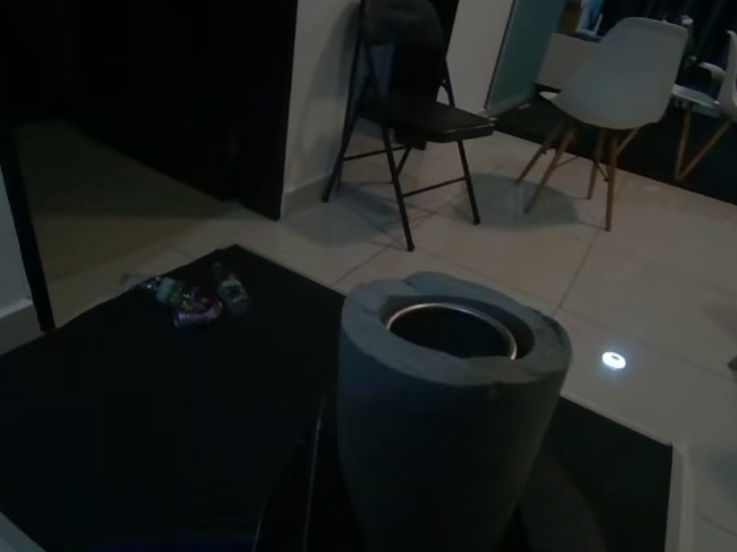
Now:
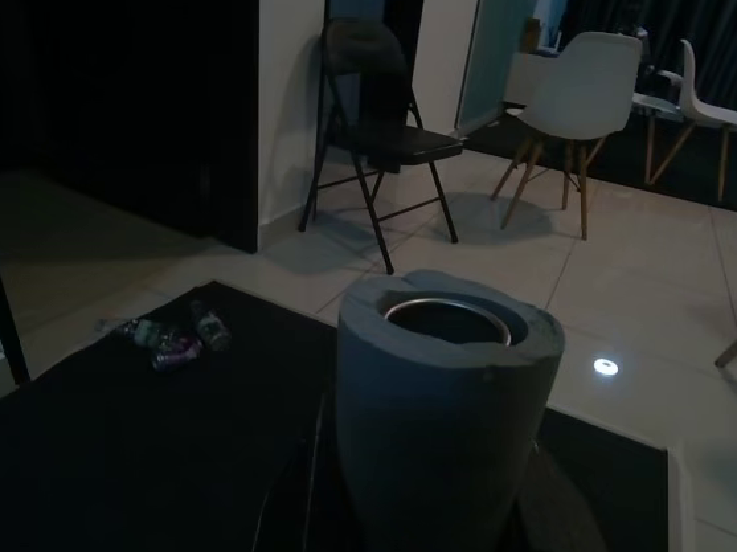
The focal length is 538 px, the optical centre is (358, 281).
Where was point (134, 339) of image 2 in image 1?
[156, 296]
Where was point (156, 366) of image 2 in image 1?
[177, 323]
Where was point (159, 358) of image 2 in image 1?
[180, 316]
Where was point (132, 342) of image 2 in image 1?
[155, 298]
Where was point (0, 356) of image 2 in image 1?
[28, 303]
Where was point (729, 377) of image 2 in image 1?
out of view
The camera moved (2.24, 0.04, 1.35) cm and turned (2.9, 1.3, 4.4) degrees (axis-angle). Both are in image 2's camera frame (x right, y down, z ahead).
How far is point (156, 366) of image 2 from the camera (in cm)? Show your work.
Same point in image 1: (177, 323)
Lens distortion: small
Corrected for the turn = (177, 323) rotated by (-2.9, -1.3, -4.4) degrees = (167, 365)
Shift in x = 167 − 156 = 11 px
Pixels from centre = 167 − 358 = -191 px
Depth = (focal length × move right − pixels from centre × move ahead) ÷ shift = (538 × 2.24 − (-191) × 1.35) ÷ 11 = (1205.12 − (-257.85)) ÷ 11 = 1462.97 ÷ 11 = 133.0 cm
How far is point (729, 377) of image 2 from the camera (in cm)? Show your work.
Same point in image 1: out of view, so can't triangulate
Estimated depth ≈ 163.2 cm
